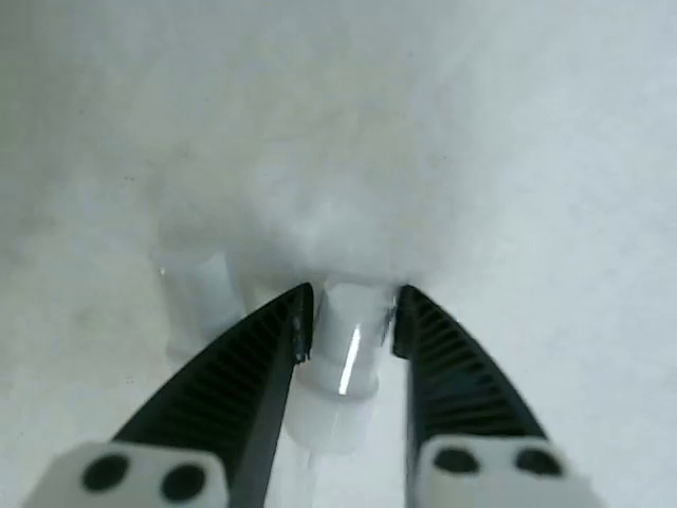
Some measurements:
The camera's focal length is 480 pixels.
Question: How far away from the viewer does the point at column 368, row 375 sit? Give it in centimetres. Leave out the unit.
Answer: 13.4

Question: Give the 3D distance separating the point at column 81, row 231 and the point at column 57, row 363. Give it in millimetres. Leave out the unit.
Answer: 42

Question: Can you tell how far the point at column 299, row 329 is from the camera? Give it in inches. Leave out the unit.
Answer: 4.7

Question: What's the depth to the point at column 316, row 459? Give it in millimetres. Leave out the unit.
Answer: 153

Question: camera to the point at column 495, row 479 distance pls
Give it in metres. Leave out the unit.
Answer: 0.073

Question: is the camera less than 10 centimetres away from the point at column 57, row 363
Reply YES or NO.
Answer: NO

